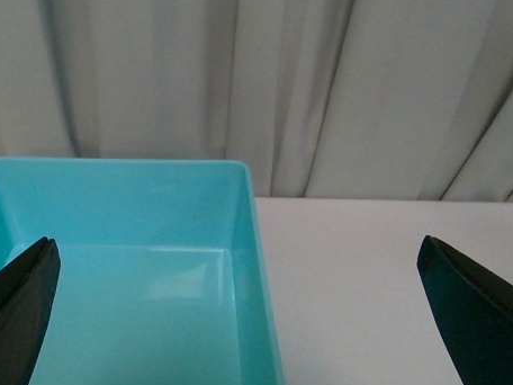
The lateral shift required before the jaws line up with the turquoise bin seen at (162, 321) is 3.3cm left.
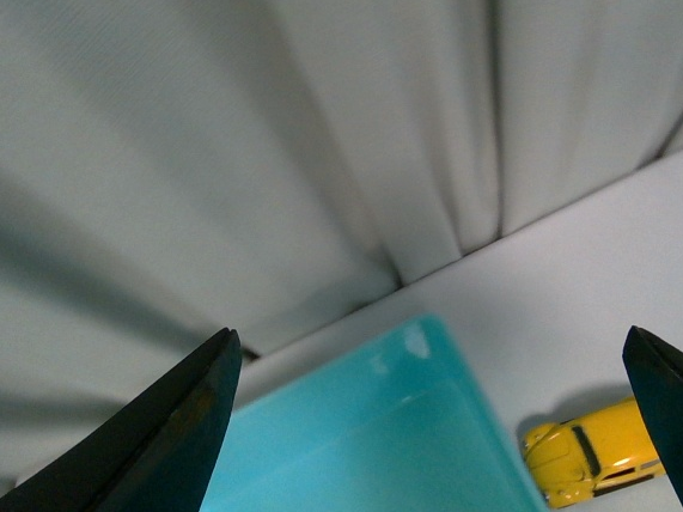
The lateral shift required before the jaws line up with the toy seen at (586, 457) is 11.3cm right.
